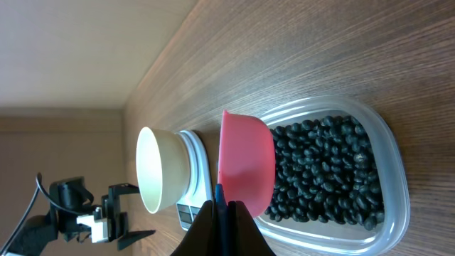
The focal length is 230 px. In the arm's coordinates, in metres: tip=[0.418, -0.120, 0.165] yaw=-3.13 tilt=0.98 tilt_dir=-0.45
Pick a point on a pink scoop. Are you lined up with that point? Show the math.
Pink scoop: at (247, 149)
Going straight down, the gripper lands at: (369, 168)
Offset right in the picture: about -0.026 m
Offset up in the picture: about 0.020 m
Picture right, in the arm's axes = (cos(yaw), sin(yaw)) = (cos(-3.13), sin(-3.13)) = (-1.000, -0.012)
Picture up, in the arm's axes = (-sin(yaw), cos(yaw)) = (0.012, -1.000)
Move = offset right * picture right + offset up * picture up = -0.026 * (-1.000, -0.012) + 0.020 * (0.012, -1.000) = (0.026, -0.020) m
Goal = tip + move = (0.418, -0.120) + (0.026, -0.020) = (0.444, -0.140) m
Length of the move = sqrt(0.026^2 + (-0.020)^2) = 0.033 m
Lined up (within 0.02 m)? 0.033 >= 0.02, so no
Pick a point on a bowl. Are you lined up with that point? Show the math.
Bowl: at (332, 238)
Going straight down, the gripper lands at: (369, 168)
Offset right in the picture: about -0.018 m
Offset up in the picture: about -0.058 m
Picture right, in the arm's axes = (cos(yaw), sin(yaw)) = (cos(-3.13), sin(-3.13)) = (-1.000, -0.012)
Picture up, in the arm's axes = (-sin(yaw), cos(yaw)) = (0.012, -1.000)
Move = offset right * picture right + offset up * picture up = -0.018 * (-1.000, -0.012) + (-0.058) * (0.012, -1.000) = (0.017, 0.058) m
Goal = tip + move = (0.418, -0.120) + (0.017, 0.058) = (0.435, -0.062) m
Length of the move = sqrt(0.017^2 + 0.058^2) = 0.060 m
Lined up (within 0.02 m)? 0.060 >= 0.02, so no
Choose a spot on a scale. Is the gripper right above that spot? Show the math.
Scale: at (197, 194)
Going straight down, the gripper lands at: (369, 168)
Offset right in the picture: about -0.310 m
Offset up in the picture: about -0.111 m
Picture right, in the arm's axes = (cos(yaw), sin(yaw)) = (cos(-3.13), sin(-3.13)) = (-1.000, -0.012)
Picture up, in the arm's axes = (-sin(yaw), cos(yaw)) = (0.012, -1.000)
Move = offset right * picture right + offset up * picture up = -0.310 * (-1.000, -0.012) + (-0.111) * (0.012, -1.000) = (0.309, 0.115) m
Goal = tip + move = (0.418, -0.120) + (0.309, 0.115) = (0.727, -0.005) m
Length of the move = sqrt(0.309^2 + 0.115^2) = 0.330 m
Lined up (within 0.02 m)? 0.330 >= 0.02, so no
